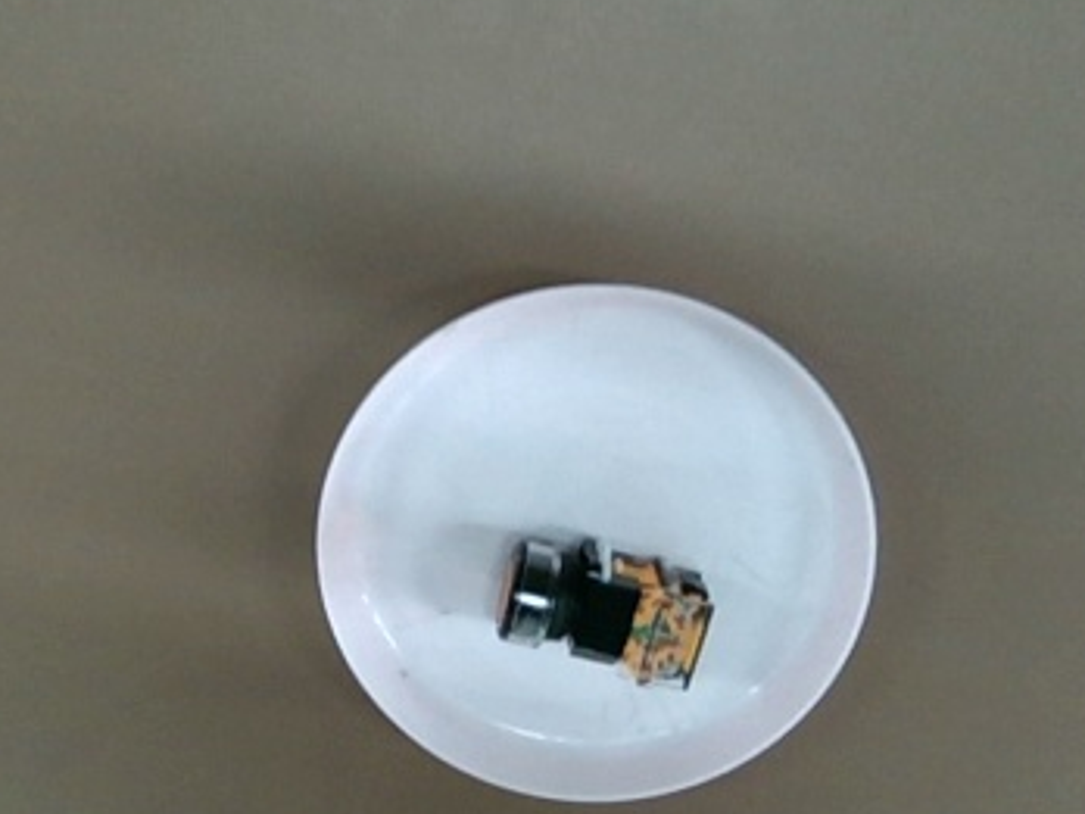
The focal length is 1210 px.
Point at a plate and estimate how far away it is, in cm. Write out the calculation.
Location: (637, 419)
Edges: (319, 542), (874, 542)
Size in the image = 874 − 319 = 555 px
Real size ≈ 18.5 cm
Depth = focal length × real size ÷ size in the image = 1210 × 18.5 ÷ 555 = 40.3 cm
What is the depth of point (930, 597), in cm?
41.5
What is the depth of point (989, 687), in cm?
42.3
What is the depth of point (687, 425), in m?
0.40
